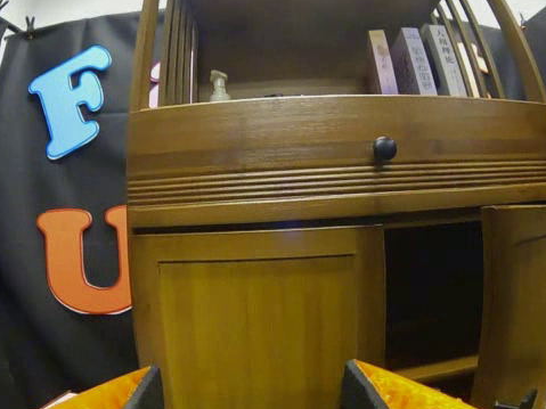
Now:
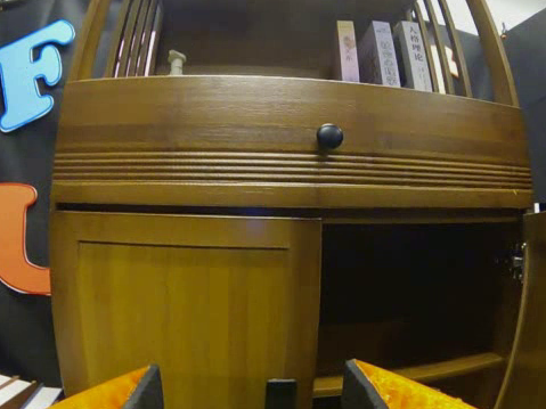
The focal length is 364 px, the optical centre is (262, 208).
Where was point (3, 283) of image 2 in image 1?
[64, 305]
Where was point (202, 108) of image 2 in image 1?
[264, 130]
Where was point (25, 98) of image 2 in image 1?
[70, 125]
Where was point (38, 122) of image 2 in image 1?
[85, 148]
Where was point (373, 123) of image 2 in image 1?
[421, 132]
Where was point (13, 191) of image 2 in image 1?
[67, 217]
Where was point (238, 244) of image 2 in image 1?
[310, 254]
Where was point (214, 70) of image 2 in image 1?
[258, 87]
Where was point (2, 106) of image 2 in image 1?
[47, 134]
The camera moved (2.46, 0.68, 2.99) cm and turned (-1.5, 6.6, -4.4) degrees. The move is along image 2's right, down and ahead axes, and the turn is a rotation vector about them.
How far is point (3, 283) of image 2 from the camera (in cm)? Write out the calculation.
Match in image 1: (64, 305)
Lens distortion: too large to triangulate
Estimated depth ≈ 69.7 cm
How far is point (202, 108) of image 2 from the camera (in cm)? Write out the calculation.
Match in image 1: (264, 130)
Lens distortion: too large to triangulate
Estimated depth ≈ 34.0 cm
